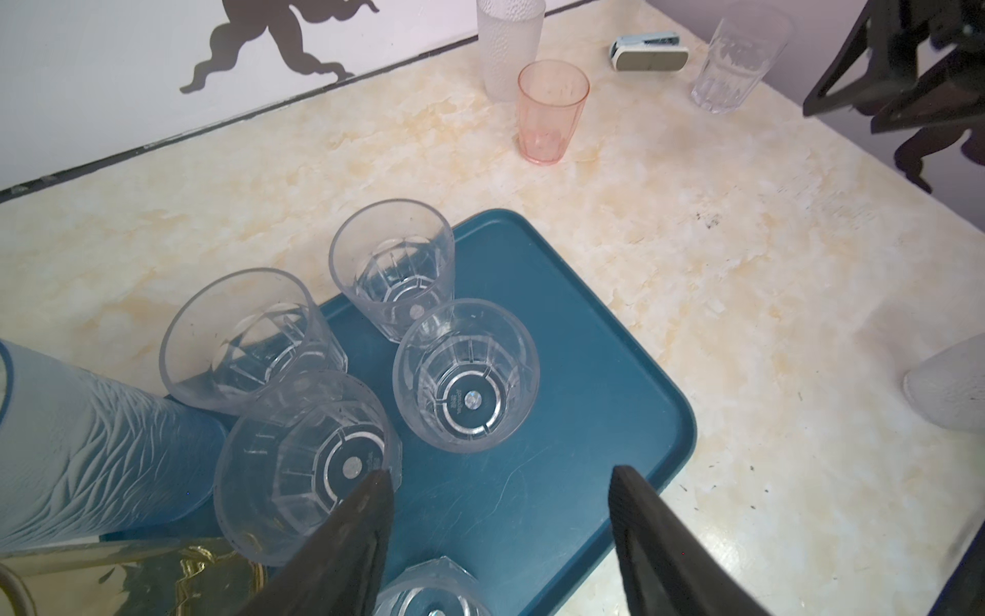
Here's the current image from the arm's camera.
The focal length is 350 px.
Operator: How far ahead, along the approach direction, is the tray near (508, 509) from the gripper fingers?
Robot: 94 millimetres in the pointing direction.
